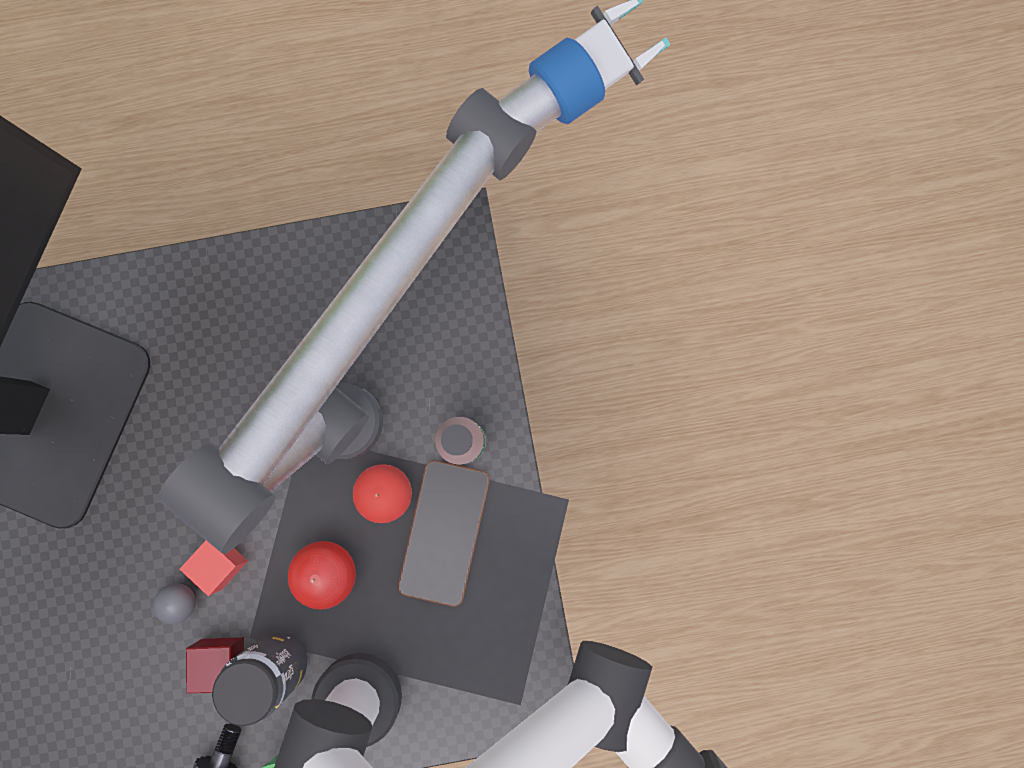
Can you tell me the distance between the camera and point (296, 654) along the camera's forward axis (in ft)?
2.957

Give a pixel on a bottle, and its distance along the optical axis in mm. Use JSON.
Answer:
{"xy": [460, 440], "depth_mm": 819}

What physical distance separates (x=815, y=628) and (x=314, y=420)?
4.184 ft

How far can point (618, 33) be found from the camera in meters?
1.786

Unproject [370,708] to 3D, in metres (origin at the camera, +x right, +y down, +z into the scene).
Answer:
(-0.141, 0.323, 0.852)

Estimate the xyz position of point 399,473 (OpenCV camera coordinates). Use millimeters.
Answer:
(-120, 95, 910)

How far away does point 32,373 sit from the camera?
3.121 ft

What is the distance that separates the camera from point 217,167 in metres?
1.767

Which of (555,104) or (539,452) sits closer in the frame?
(555,104)

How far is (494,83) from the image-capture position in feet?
5.836

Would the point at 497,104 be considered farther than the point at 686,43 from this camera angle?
No

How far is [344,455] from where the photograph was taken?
917 millimetres

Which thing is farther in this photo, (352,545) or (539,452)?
(539,452)

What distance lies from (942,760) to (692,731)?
49.0 cm

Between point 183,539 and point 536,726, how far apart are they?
463 millimetres

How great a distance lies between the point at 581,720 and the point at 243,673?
0.326 metres

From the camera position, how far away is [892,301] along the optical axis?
174.0cm

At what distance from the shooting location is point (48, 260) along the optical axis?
175.3cm

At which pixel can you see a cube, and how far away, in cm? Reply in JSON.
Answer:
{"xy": [209, 661], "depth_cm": 89.0}
